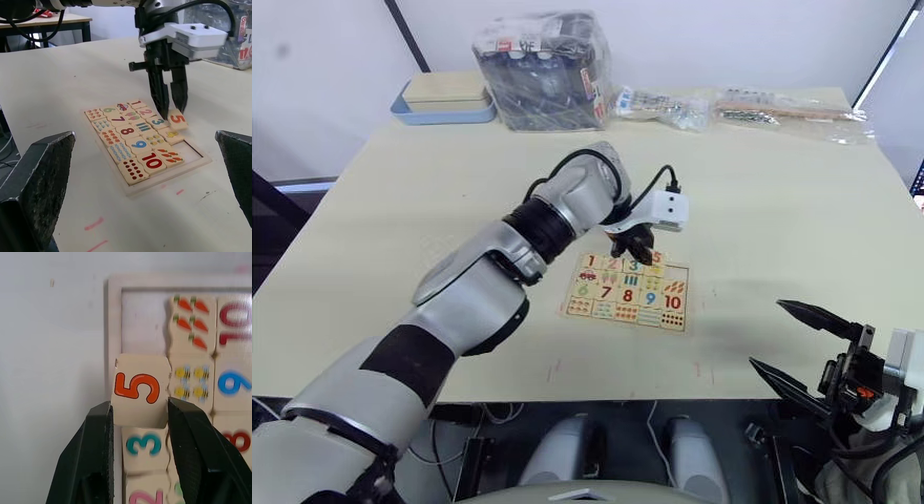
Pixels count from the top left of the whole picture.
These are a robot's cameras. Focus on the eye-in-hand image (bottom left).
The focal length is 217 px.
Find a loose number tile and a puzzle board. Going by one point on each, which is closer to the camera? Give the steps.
Loose number tile: at (139, 389), depth ~ 9.7 cm
Puzzle board: at (111, 317), depth ~ 13.2 cm
Compare the depths: 9.7 < 13.2
Closer: loose number tile
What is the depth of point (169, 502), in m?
0.135
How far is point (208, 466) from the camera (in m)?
0.060
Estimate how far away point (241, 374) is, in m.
0.131
